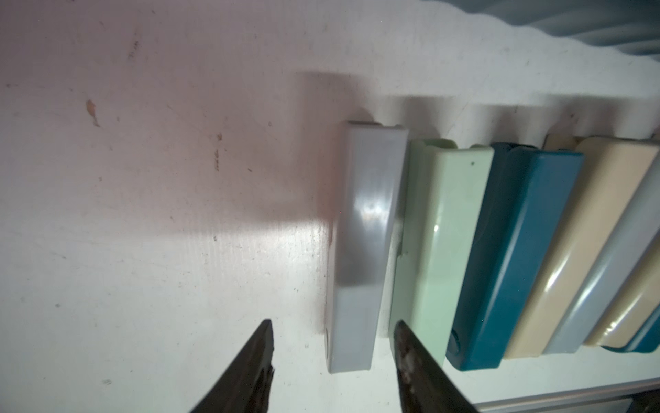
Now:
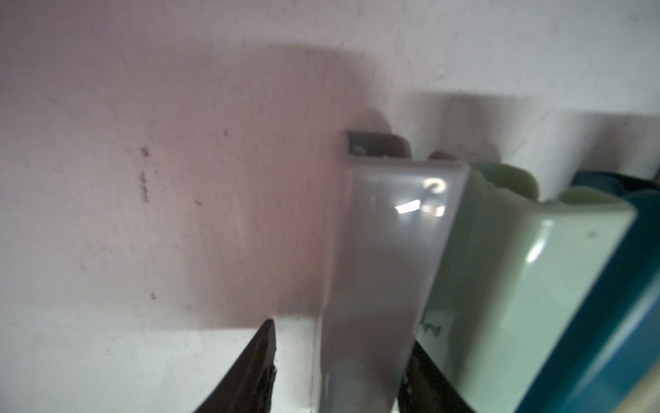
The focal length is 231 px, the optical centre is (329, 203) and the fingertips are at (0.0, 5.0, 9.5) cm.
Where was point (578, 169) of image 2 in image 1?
[491, 141]
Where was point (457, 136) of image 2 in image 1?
[411, 122]
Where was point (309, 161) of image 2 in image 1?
[321, 141]
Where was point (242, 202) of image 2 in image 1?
[277, 169]
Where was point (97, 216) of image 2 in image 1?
[185, 180]
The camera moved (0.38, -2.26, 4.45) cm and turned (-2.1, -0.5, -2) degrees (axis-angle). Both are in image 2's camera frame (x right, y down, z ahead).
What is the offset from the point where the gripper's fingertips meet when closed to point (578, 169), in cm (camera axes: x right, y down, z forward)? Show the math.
Same point in image 1: (491, 141)
Lens distortion: small
Without the rotation = (491, 141) rotated by (2.1, 0.5, 2) degrees = (498, 137)
Parallax in x = 498 - 578 = -80 px
Pixels from centre = 498 - 329 = 169 px
Depth = (focal length * move right - pixels from centre * move ahead) / parallax = (231 * 0.38 - 169 * 4.45) / (-80) = (87.78 - 752.05) / (-80) = -664.27 / (-80) = 8.3 cm
Right of the camera = (x - centre x) * depth / focal length = (578 - 329) * 8.3 / 231 = 8.9 cm
Down from the camera = (y - centre y) * depth / focal length = (169 - 203) * 8.3 / 231 = -1.2 cm
Offset = (right, down, depth) - fingertips = (8.9, -1.2, 8.3) - (0.0, 5.0, 9.5) = (8.9, -6.2, -1.2) cm
If I closed now, would that point be between the fingertips? no
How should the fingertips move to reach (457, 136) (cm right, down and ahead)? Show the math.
Same point in image 1: (411, 122)
Lens distortion: small
Without the rotation = (411, 122) rotated by (2.1, 0.5, 2) degrees = (417, 115)
Parallax in x = 417 - 457 = -40 px
Pixels from centre = 417 - 329 = 88 px
Depth = (focal length * move right - pixels from centre * move ahead) / parallax = (231 * 0.38 - 88 * 4.45) / (-40) = (87.78 - 391.6) / (-40) = -303.82 / (-40) = 7.6 cm
Right of the camera = (x - centre x) * depth / focal length = (457 - 329) * 7.6 / 231 = 4.2 cm
Down from the camera = (y - centre y) * depth / focal length = (136 - 203) * 7.6 / 231 = -2.2 cm
Offset = (right, down, depth) - fingertips = (4.2, -2.2, 7.6) - (0.0, 5.0, 9.5) = (4.2, -7.2, -1.9) cm
If I closed now, would that point be between the fingertips? no
